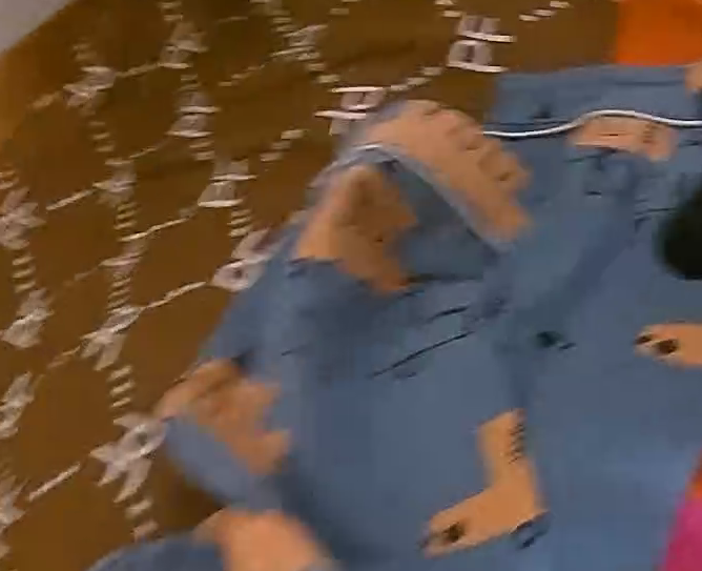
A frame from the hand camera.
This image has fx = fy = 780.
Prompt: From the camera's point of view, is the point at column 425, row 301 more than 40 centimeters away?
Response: no

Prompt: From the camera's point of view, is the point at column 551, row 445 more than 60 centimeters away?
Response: no

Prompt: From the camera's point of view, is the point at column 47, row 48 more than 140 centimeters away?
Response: no

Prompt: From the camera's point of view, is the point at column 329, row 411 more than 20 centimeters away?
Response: yes

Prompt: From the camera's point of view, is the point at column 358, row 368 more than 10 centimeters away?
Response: yes

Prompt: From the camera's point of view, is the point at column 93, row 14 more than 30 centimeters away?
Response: yes

